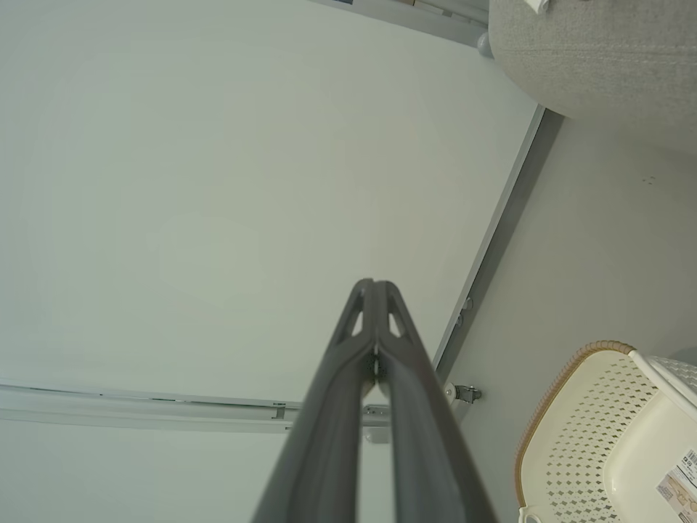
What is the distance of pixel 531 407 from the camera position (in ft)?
2.27

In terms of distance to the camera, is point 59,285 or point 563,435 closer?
point 563,435

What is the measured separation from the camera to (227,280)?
0.84 meters

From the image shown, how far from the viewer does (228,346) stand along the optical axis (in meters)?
0.93

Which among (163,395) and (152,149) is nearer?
(152,149)

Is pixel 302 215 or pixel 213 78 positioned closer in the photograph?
pixel 213 78

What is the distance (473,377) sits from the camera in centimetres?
91.9

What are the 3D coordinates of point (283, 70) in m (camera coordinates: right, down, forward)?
(-0.114, -0.340, 0.632)

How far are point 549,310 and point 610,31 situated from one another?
0.58 meters

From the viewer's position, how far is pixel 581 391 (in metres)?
0.44

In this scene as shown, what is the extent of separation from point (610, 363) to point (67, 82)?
938 mm

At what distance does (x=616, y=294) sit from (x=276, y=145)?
2.118 feet

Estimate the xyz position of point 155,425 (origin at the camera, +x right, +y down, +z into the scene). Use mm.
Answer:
(-443, 376, 824)

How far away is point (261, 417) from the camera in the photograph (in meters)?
0.97

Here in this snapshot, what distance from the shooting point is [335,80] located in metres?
0.65

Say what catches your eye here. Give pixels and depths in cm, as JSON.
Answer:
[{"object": "basket", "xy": [567, 451], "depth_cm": 48.9}]

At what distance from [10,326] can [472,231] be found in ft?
3.68

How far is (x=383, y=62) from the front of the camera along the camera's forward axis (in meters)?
0.63
